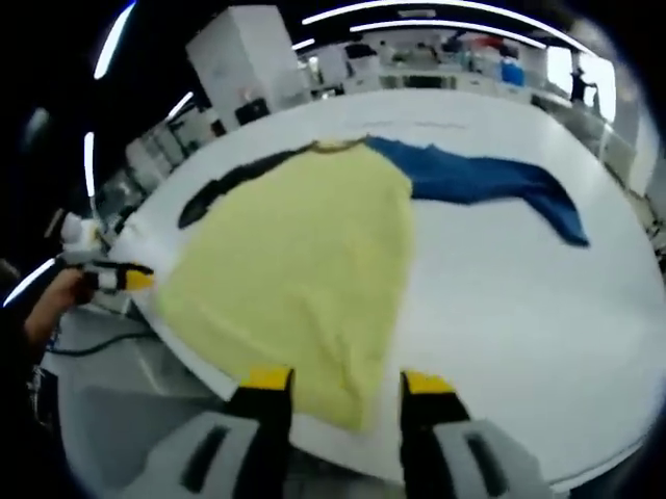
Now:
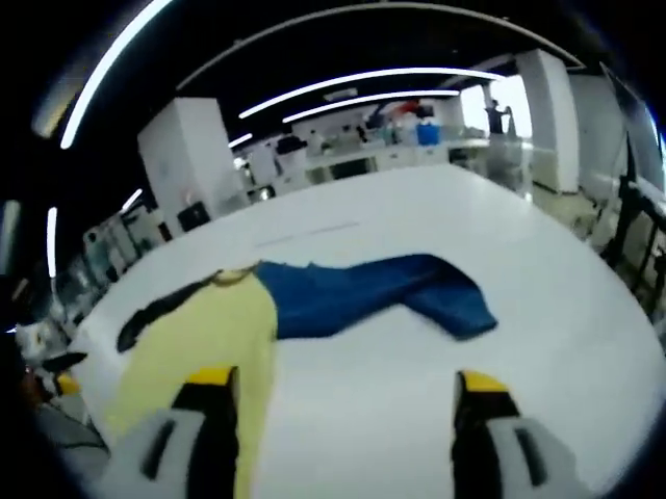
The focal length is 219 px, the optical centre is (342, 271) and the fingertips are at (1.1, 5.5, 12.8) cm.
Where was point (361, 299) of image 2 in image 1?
[490, 185]
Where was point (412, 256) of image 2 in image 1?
[528, 165]
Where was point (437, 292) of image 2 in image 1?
[550, 200]
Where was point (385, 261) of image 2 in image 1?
[505, 161]
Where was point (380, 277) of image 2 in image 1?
[502, 172]
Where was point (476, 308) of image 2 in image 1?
[575, 223]
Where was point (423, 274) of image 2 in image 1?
[537, 182]
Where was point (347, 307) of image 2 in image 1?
[478, 187]
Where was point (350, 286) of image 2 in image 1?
[476, 172]
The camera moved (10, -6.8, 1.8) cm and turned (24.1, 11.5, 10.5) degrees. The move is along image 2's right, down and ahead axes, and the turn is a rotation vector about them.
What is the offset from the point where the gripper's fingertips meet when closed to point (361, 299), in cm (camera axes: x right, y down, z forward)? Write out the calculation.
In image 1: (490, 185)
Lens distortion: too large to triangulate
Depth ~ 25.5 cm
Right of the camera ~ 2.3 cm
Down from the camera ~ 3.4 cm
Offset = (right, down, depth) - fingertips = (2.3, 3.4, 25.5) - (1.1, 5.5, 12.8) = (1.2, -2.1, 12.7) cm
If I closed now, would that point be between the fingertips? no
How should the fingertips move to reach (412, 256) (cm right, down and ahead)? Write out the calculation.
In image 1: (528, 165)
Lens distortion: too large to triangulate
Depth ~ 28.1 cm
Right of the camera ~ 9.4 cm
Down from the camera ~ -2.0 cm
Offset = (right, down, depth) - fingertips = (9.4, -2.0, 28.1) - (1.1, 5.5, 12.8) = (8.3, -7.5, 15.3) cm
If I closed now, would that point be between the fingertips? no
